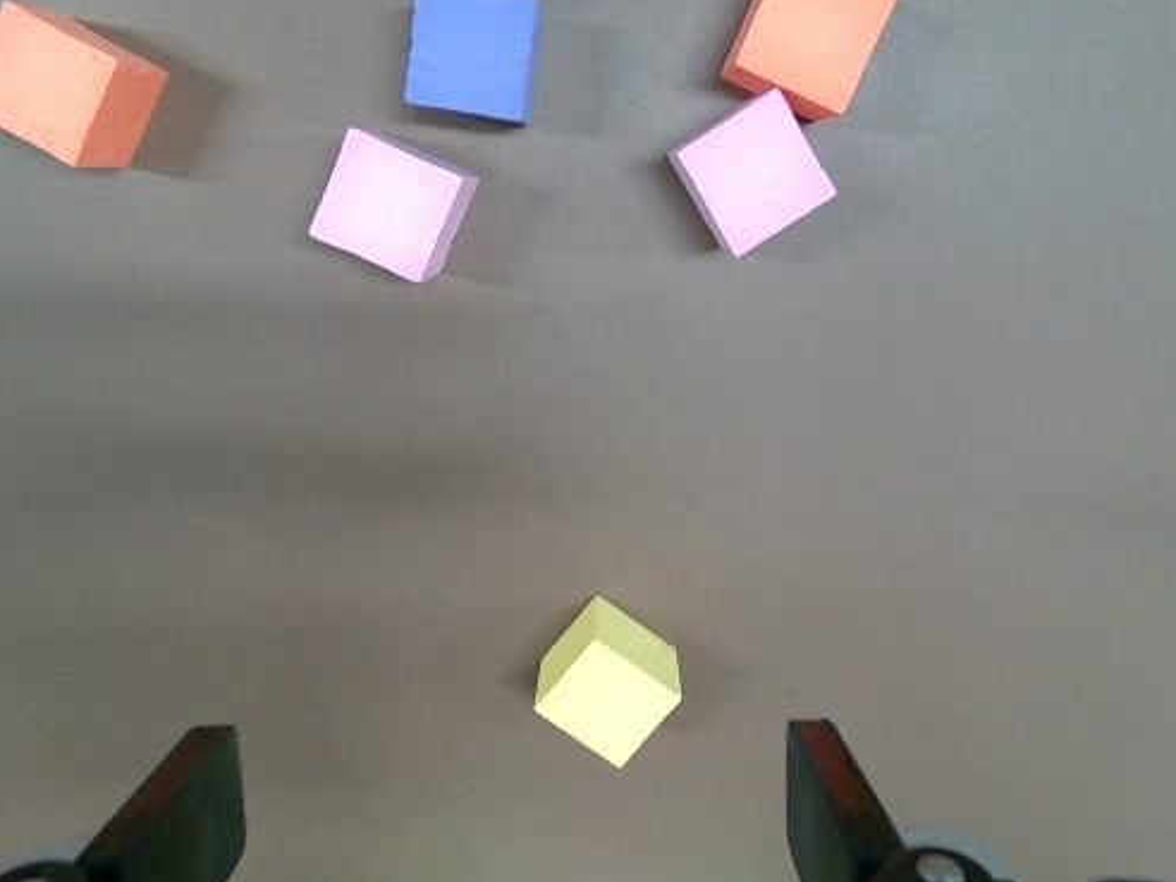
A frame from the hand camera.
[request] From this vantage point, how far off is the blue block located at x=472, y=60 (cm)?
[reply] 45.2 cm.
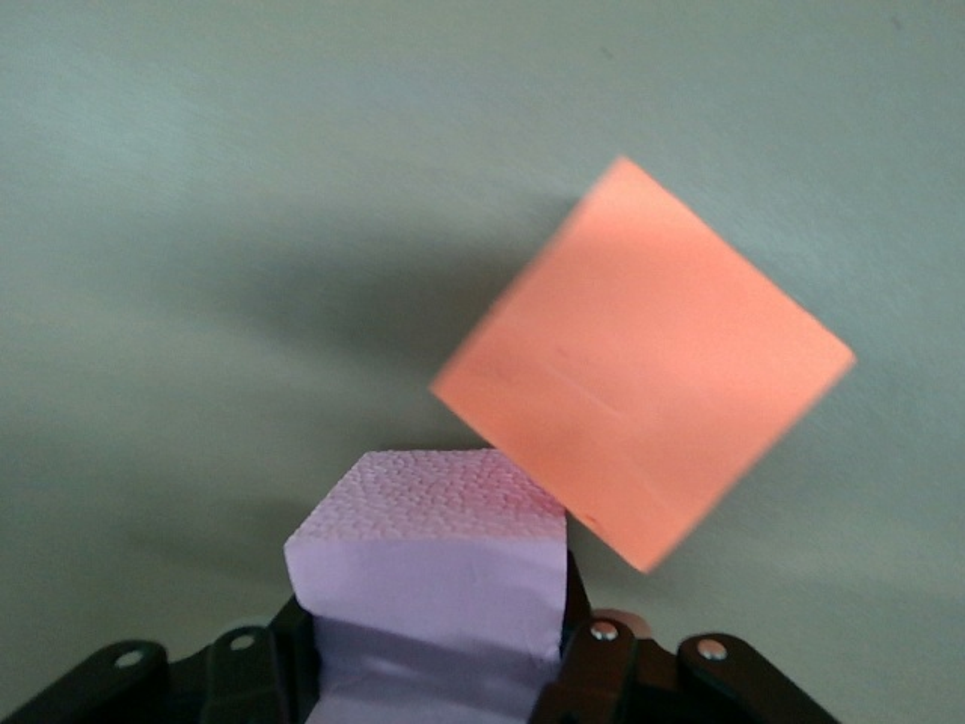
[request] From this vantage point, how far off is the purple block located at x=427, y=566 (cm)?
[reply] 11.3 cm.
